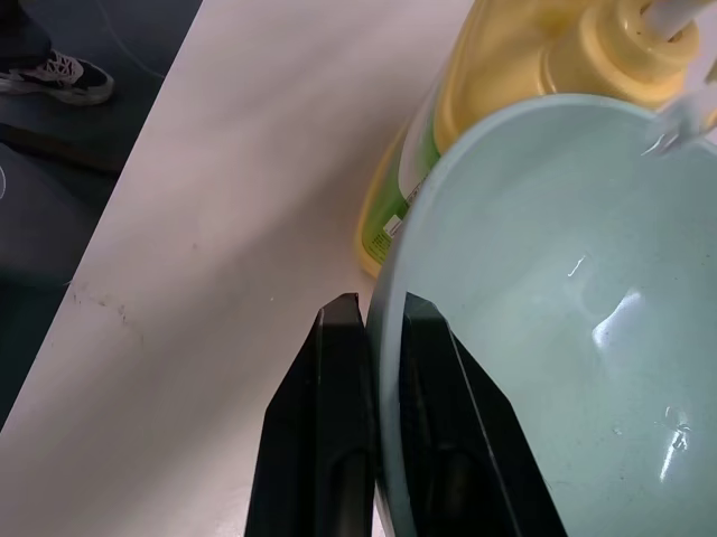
How far from pixel 417,227 is pixel 199,490 (m)? 0.18 m
what is distance of pixel 560,170 to the camera
Report lengths in m. 0.12 m
camera to pixel 199,490 distance pls
Report lengths in m. 0.20 m
At what distance from the camera does pixel 645,484 appear (m)? 0.13 m
